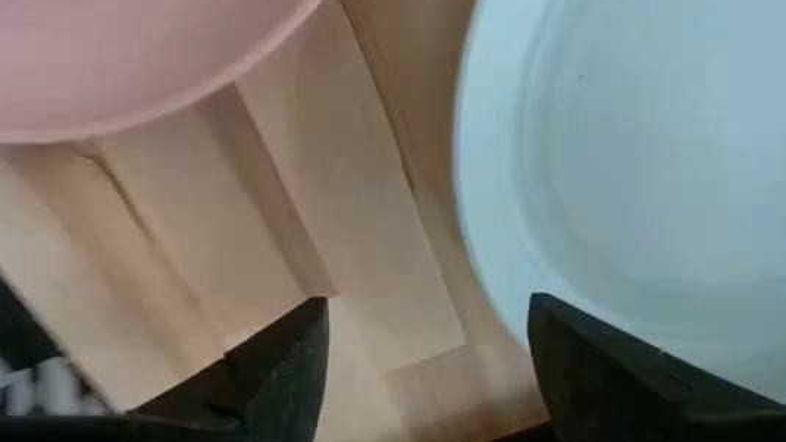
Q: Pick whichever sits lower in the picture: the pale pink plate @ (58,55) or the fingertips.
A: In the picture, the fingertips appear lower than the pale pink plate @ (58,55).
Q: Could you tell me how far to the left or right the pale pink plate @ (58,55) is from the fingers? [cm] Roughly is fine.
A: Measured sideways from the fingers, the position of the pale pink plate @ (58,55) is 9 cm to the left.
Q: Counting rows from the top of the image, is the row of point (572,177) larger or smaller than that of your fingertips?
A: The row number is smaller for point (572,177).
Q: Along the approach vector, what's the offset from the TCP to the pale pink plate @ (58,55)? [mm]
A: For the fingertips to be even with the pale pink plate @ (58,55), the arm must advance 26 mm.
